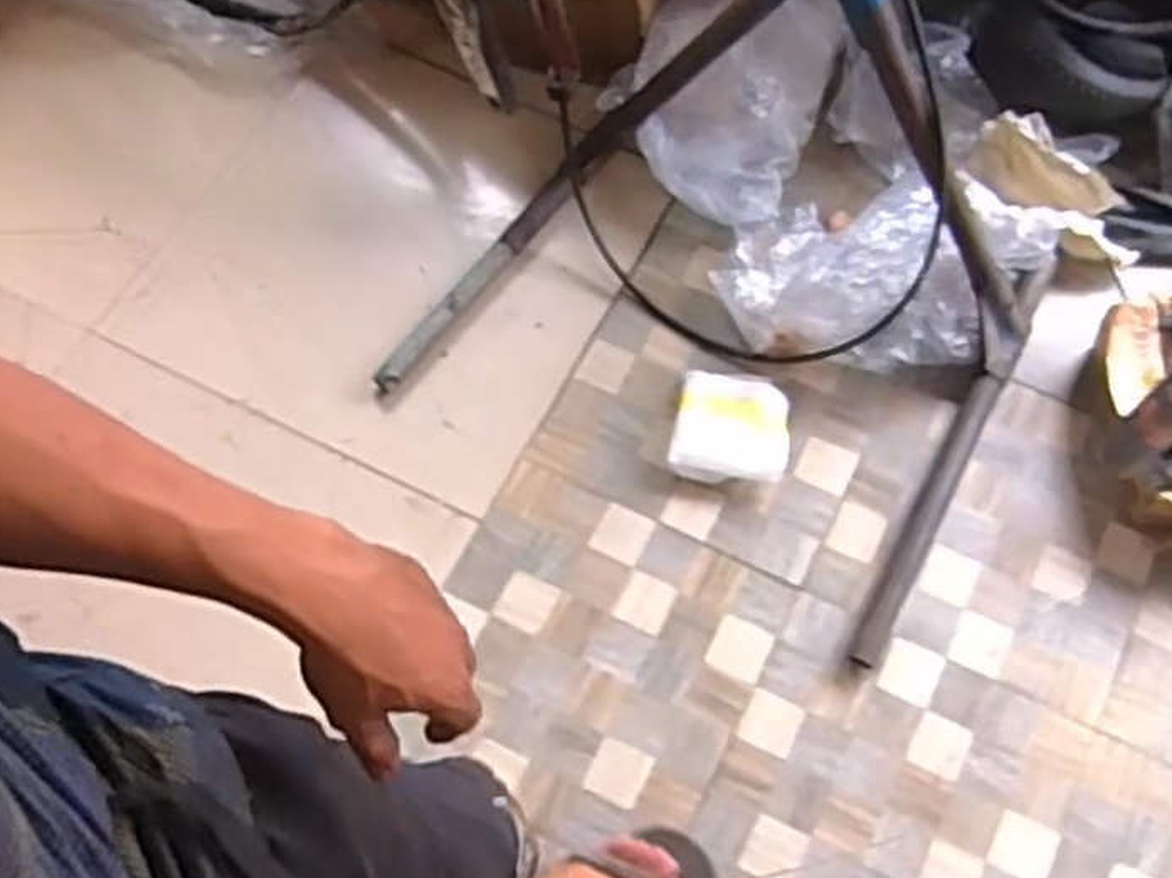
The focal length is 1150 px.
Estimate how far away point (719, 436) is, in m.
1.50
